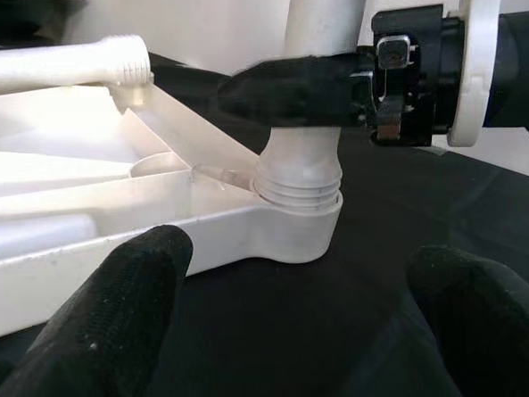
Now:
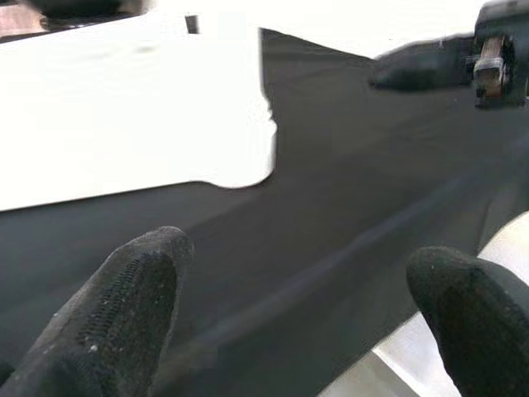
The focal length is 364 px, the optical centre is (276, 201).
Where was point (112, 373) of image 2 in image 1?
on the gripper
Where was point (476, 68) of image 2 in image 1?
moved
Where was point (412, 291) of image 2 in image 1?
on the gripper
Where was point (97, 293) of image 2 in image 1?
on the gripper
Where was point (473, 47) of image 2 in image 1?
moved
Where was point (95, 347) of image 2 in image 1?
on the gripper
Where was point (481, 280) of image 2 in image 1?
on the gripper
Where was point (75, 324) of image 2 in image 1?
on the gripper
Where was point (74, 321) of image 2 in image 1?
on the gripper
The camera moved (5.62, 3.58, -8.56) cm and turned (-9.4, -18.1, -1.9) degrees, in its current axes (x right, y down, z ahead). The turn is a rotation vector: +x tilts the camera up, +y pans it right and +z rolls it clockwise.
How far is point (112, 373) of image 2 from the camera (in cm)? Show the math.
Match in image 1: it moves with the camera, so can't triangulate
Estimated depth ≈ 6.0 cm
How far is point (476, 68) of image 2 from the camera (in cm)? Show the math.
Match in image 1: it moved, so can't triangulate
Estimated depth ≈ 22.5 cm
